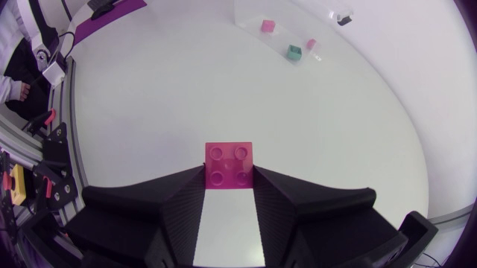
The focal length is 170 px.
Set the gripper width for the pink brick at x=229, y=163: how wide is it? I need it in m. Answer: 0.030 m
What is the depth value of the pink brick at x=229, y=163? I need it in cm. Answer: 10.7 cm
